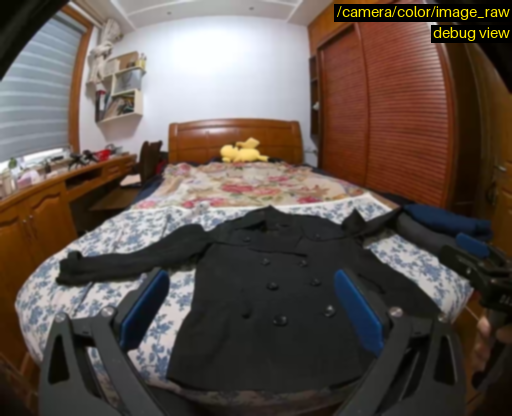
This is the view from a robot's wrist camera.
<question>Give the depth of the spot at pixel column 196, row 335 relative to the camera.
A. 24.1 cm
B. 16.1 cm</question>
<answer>B</answer>
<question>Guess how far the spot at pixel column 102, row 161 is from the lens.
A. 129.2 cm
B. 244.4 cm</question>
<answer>A</answer>
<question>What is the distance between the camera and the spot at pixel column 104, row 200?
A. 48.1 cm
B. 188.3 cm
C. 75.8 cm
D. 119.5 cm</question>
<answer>D</answer>
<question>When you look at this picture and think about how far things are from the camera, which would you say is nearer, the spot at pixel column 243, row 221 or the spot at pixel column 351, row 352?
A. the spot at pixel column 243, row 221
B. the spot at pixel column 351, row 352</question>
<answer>B</answer>
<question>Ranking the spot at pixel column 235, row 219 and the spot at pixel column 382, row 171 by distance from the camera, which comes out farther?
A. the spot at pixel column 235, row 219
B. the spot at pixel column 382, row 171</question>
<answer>B</answer>
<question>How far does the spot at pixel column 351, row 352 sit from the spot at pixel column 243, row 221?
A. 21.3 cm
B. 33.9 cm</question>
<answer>B</answer>
